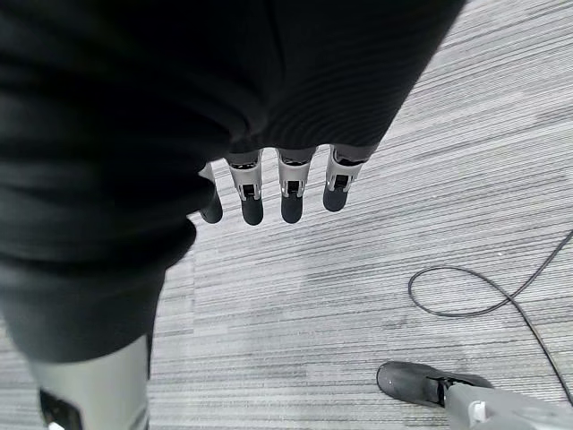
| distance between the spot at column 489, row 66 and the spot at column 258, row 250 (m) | 0.646 |
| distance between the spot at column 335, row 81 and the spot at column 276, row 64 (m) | 0.016 |
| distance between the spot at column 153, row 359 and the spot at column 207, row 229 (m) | 0.415 |
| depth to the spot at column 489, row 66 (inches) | 23.1 |
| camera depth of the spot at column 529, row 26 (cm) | 57.0 |
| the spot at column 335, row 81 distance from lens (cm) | 6.6 |
